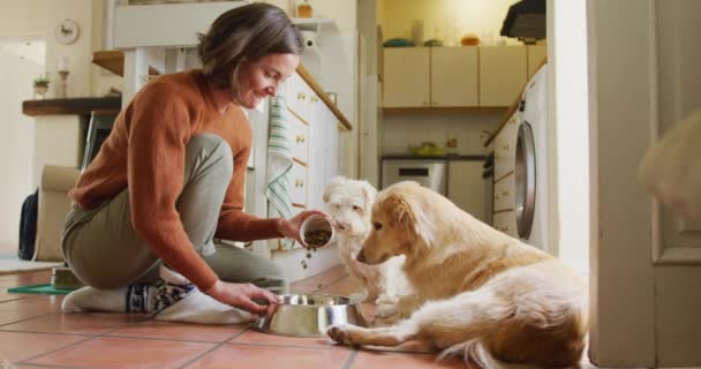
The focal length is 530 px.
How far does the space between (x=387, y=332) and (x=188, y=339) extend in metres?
0.58

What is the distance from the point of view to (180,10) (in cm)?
273

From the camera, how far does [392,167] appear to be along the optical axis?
696 centimetres

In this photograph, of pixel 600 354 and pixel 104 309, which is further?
pixel 104 309

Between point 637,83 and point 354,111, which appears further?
point 354,111

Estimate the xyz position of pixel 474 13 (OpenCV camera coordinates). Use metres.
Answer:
(1.78, -2.46, 7.62)

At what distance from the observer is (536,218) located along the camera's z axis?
3311 millimetres

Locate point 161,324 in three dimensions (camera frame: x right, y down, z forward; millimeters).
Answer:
(-621, 461, 1747)

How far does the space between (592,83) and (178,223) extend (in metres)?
1.17

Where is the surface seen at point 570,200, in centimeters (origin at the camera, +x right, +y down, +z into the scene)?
(107, 8, 258)

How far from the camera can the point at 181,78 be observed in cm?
166

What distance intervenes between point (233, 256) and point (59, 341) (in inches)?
29.0

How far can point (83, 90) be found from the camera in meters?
6.86

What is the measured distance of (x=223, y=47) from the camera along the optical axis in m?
1.62

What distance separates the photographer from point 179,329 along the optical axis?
1.68 m

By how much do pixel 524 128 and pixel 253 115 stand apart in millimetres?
1869

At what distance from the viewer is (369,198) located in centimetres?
283

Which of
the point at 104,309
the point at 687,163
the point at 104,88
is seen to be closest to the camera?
the point at 687,163

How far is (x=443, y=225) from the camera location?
1817mm

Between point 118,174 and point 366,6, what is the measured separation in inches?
210

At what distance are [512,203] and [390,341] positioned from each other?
319 centimetres

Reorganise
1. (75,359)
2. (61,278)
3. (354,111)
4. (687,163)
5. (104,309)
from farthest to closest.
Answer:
(354,111)
(61,278)
(104,309)
(75,359)
(687,163)

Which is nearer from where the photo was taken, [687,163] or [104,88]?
[687,163]
